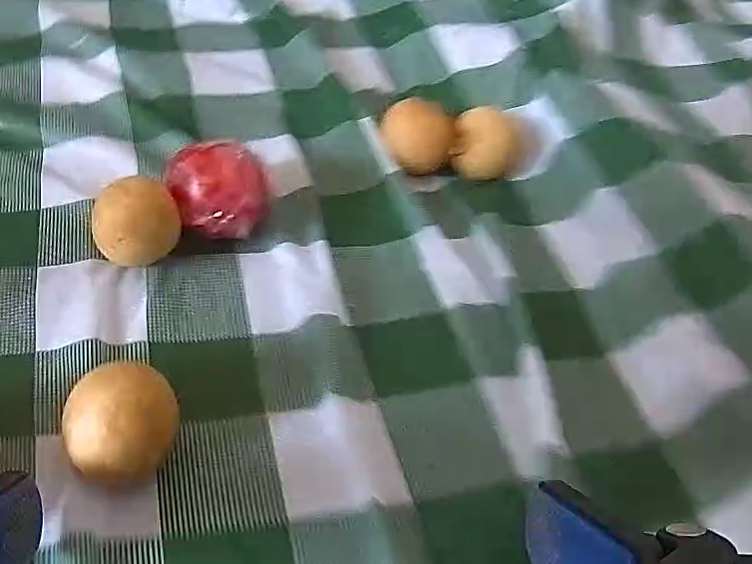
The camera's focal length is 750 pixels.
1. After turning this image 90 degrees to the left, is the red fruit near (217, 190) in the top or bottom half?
bottom
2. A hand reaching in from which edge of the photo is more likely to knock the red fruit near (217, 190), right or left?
left
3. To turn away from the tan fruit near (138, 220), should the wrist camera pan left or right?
right
